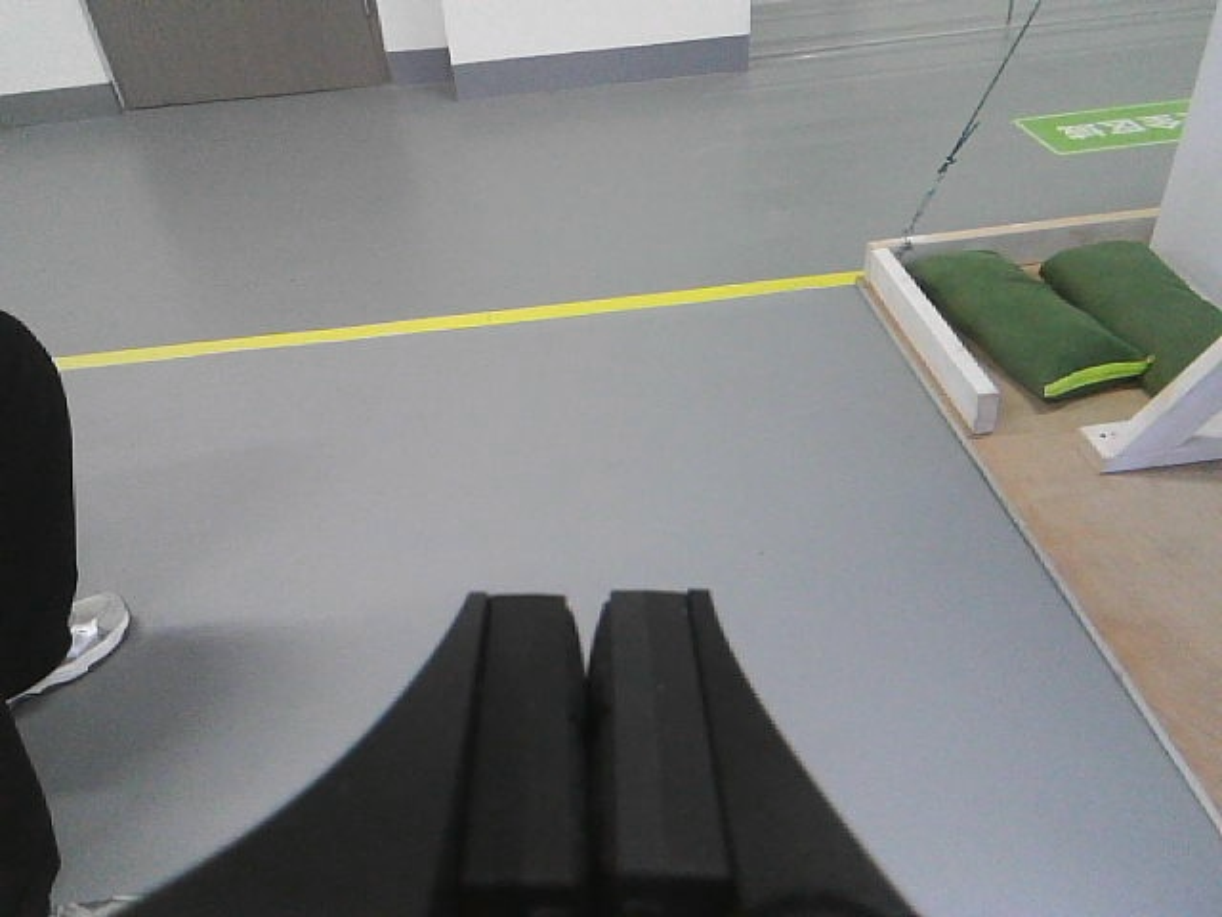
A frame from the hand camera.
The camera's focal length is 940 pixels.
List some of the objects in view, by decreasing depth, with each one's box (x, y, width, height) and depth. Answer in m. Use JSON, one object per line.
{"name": "gray door", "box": [86, 0, 302, 107], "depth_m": 3.172}
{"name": "green sandbag", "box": [1041, 241, 181, 153], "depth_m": 1.626}
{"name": "green sandbag", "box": [907, 250, 242, 151], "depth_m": 1.503}
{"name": "white wooden frame", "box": [865, 210, 357, 262], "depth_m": 1.336}
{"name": "white shoe", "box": [8, 592, 122, 115], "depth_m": 1.290}

